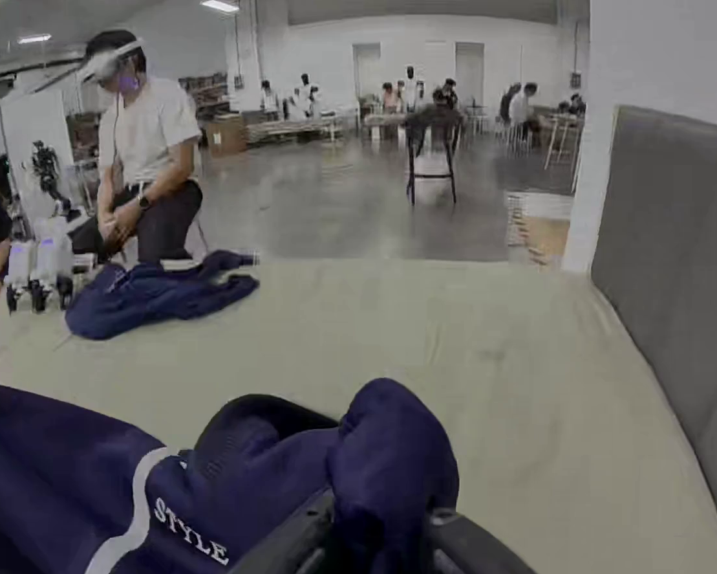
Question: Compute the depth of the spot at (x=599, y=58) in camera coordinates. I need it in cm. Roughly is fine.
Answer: 77

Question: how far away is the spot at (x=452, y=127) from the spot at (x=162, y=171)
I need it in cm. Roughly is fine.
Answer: 208

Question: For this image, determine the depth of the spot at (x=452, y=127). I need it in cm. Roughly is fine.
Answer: 254

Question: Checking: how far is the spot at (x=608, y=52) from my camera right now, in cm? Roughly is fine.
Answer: 71

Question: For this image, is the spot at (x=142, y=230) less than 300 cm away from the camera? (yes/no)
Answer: yes

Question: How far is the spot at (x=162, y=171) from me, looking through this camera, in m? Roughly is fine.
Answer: 1.19

